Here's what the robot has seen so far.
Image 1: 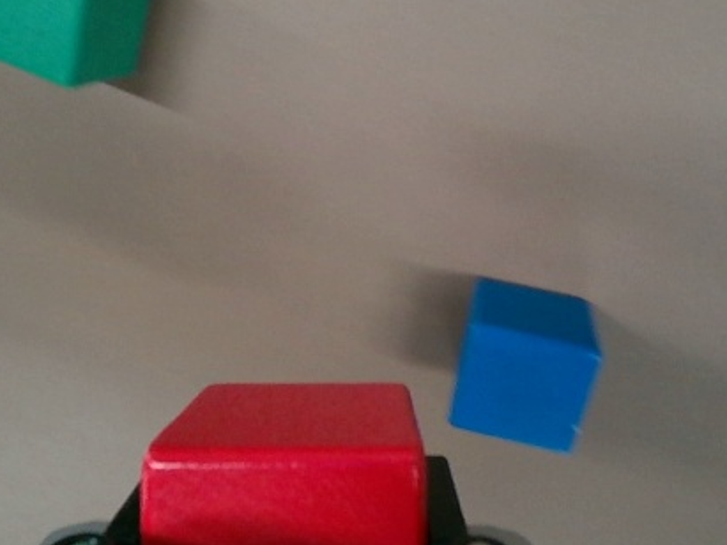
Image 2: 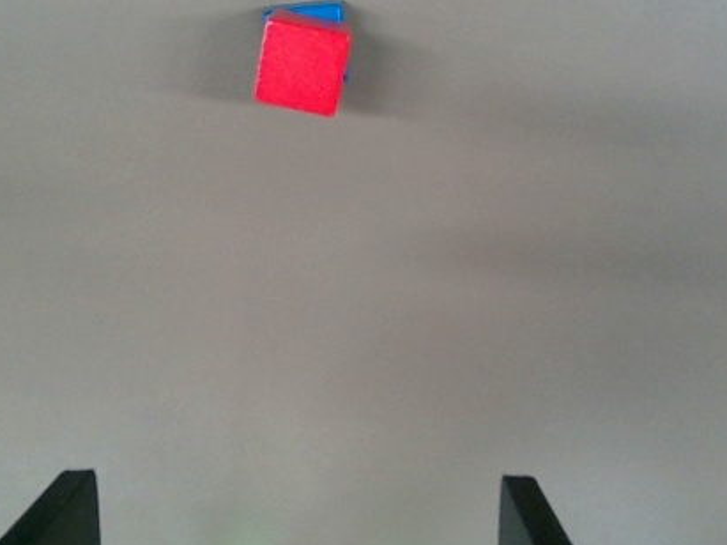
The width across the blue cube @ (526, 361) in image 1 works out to 52mm.
